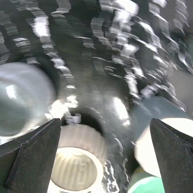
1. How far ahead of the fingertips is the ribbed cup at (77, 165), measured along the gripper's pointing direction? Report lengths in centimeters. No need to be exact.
Something like 3 cm.
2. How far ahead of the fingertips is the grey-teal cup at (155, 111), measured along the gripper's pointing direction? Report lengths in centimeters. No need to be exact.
Something like 4 cm.
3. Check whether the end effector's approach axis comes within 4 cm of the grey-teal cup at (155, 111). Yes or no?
No.
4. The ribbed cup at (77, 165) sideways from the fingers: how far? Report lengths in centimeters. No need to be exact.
5 cm to the left, roughly.
